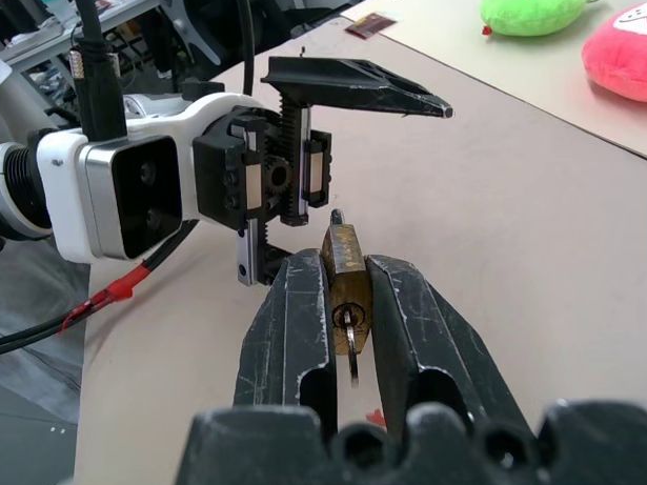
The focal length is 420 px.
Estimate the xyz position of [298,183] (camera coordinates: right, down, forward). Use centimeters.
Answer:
(-1.2, -2.8, 20.1)

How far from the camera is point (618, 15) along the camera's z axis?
29.0 centimetres

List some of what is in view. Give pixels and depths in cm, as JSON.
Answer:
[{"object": "padlock", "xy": [344, 269], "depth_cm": 9.2}, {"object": "key", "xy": [350, 350], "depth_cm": 9.2}]

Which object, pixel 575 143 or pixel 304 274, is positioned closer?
pixel 304 274

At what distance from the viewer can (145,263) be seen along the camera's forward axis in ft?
1.088

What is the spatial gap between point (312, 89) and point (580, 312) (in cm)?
17.3

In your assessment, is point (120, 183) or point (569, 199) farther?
point (569, 199)

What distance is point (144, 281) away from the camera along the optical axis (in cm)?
33.9

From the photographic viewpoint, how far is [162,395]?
10.20 inches

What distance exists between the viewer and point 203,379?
0.258 meters

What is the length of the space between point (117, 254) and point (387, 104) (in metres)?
0.116

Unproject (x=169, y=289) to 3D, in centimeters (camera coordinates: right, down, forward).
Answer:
(-12.1, 3.7, 32.4)

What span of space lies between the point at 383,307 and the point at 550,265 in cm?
19.4

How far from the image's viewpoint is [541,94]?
33.8 centimetres

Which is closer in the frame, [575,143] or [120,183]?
[120,183]

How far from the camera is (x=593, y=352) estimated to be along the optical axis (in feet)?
0.653

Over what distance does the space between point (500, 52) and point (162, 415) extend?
415mm

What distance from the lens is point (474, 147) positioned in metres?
0.325
